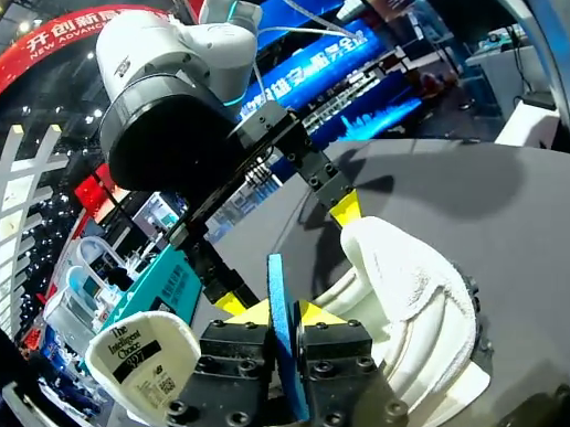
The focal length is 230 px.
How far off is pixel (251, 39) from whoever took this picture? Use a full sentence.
The distance between the lens and pixel (251, 39) is 24.4cm.

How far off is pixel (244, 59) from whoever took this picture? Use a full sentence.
The distance between the lens and pixel (244, 59) is 24.8cm.

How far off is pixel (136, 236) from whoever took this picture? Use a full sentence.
The distance between the lens and pixel (136, 236) is 459.2cm.

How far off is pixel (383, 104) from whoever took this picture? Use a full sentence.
The distance between the lens and pixel (383, 104) is 217.2cm.

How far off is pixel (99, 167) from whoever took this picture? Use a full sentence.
The distance between the lens and pixel (99, 167) is 379.7cm.

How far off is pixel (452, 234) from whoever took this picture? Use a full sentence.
The distance between the lens and pixel (452, 234) is 18.6cm.

